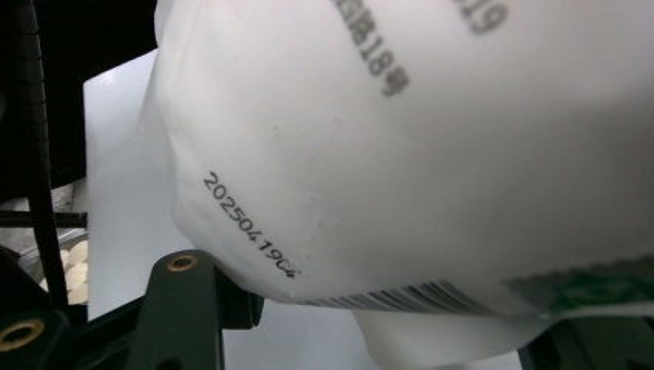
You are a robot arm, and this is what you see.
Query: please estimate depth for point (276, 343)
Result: Roughly 12.8 cm.
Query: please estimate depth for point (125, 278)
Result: Roughly 16.1 cm.
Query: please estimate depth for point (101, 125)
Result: Roughly 24.9 cm.
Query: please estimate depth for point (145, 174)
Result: Roughly 20.5 cm.
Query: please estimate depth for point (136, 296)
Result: Roughly 15.4 cm.
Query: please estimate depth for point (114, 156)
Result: Roughly 22.3 cm.
